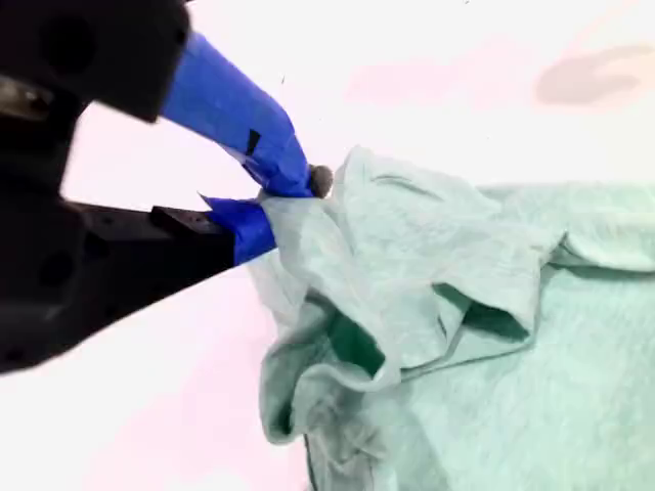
Q: Distance of the surface at (560,143) from the lens (centimeters)? Answer in JSON.
A: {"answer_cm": 12.7}
Q: Estimate how far from the lens the surface at (616,109) is. Use centimeters. Answer in JSON.
A: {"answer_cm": 12.0}
Q: Tell me how far into the scene the surface at (543,100) sits, measured from the camera. Use centimeters. Answer in JSON.
A: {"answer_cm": 13.7}
Q: How long would a straight line from the surface at (616,109) to the surface at (560,143) be (centimeters)? Answer in JSON.
A: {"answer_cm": 1.7}
